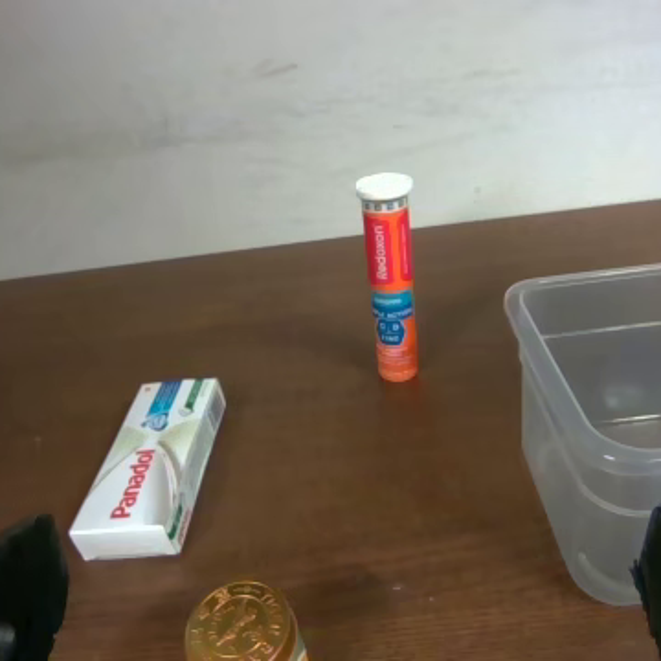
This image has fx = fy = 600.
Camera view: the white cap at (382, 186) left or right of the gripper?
right
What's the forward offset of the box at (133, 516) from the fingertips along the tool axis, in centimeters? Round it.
15 cm
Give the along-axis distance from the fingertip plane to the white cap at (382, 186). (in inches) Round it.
11 in
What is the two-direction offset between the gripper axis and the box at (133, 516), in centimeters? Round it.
11 cm to the left and 14 cm down
